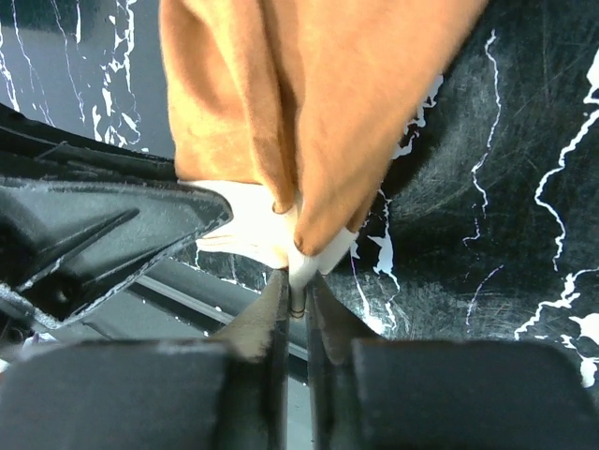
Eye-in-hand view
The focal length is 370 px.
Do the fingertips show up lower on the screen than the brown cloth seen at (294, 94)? yes
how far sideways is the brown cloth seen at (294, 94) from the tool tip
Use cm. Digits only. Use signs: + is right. -0.1
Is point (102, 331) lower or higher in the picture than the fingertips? lower
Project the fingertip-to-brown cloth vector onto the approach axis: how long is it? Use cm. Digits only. 2.3
